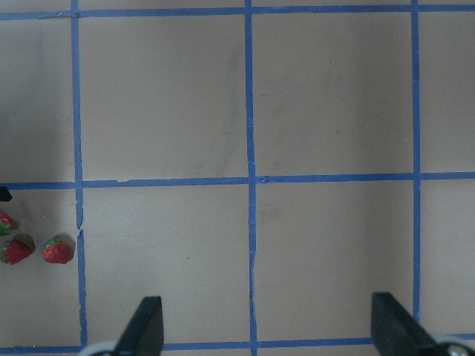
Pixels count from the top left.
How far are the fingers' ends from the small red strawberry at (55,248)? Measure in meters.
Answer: 0.402m
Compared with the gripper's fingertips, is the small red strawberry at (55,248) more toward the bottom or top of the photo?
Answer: top
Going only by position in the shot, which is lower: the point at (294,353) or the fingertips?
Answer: the point at (294,353)
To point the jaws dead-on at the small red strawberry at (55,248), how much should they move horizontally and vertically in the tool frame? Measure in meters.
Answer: 0.263m to the left, 0.068m down
